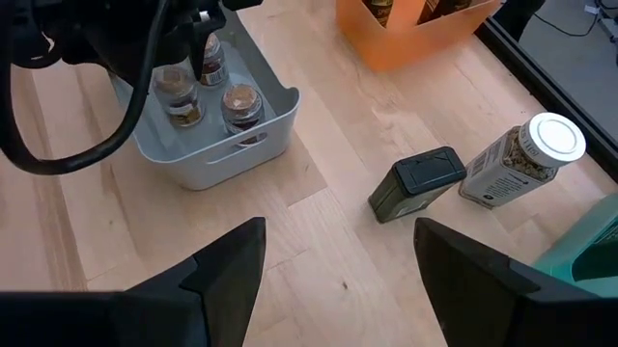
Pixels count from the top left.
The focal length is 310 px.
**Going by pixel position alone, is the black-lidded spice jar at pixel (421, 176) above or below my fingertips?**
above

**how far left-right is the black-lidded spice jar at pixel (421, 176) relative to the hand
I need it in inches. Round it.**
3 right

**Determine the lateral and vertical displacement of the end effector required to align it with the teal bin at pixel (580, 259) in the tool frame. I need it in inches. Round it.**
9 right; 4 down

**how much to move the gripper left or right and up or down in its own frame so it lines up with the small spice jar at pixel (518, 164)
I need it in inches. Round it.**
6 right; 1 down

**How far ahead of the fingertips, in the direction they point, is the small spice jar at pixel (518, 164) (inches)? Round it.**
6

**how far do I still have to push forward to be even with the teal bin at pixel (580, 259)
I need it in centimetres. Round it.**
13

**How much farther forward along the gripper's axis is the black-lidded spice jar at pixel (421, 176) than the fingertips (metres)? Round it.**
0.13

